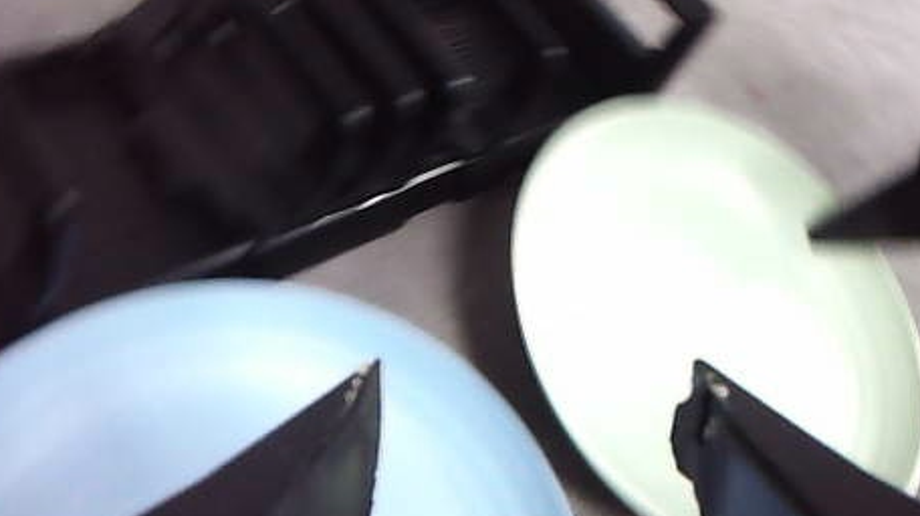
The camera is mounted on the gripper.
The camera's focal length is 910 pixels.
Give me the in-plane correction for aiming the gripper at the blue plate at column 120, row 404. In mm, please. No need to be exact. You point straight at the blue plate at column 120, row 404 after moving 130 millimeters to the left and 87 millimeters down.
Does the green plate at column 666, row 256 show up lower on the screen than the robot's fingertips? No.
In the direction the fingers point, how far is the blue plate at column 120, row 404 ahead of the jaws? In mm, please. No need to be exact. The blue plate at column 120, row 404 lies ahead of the gripper tips, along the gripper axis, by 134 millimeters.
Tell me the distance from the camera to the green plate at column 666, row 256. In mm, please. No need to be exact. The picture puts the green plate at column 666, row 256 at a depth of 427 millimeters.
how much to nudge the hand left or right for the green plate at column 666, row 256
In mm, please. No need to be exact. The side offset from the fingertips to the green plate at column 666, row 256 works out to 61 millimeters to the right.
